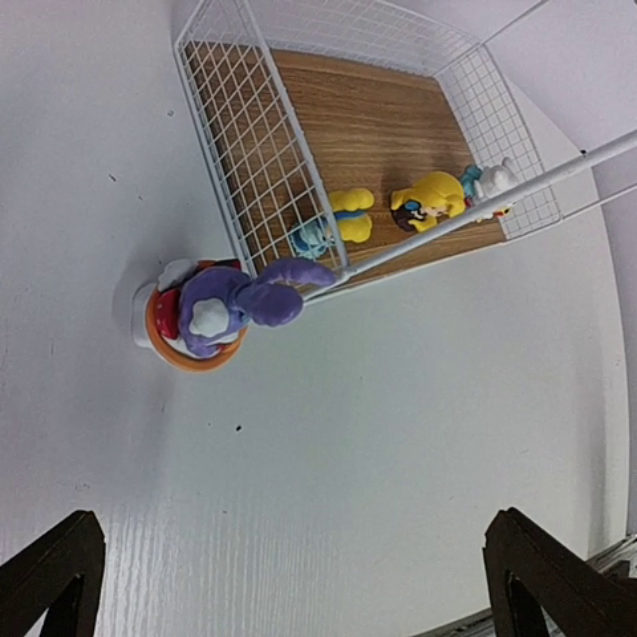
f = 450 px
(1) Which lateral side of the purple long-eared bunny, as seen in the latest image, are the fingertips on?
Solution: Right
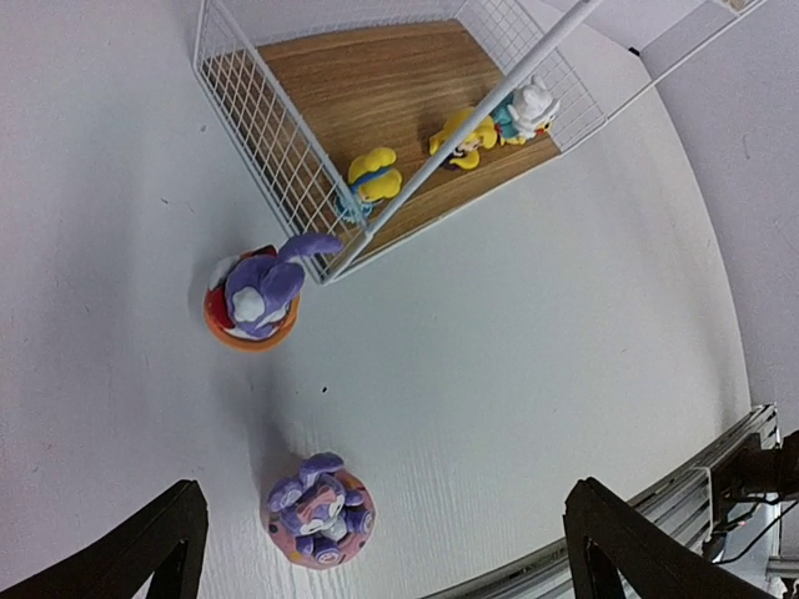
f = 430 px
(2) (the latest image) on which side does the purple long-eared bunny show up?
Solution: Left
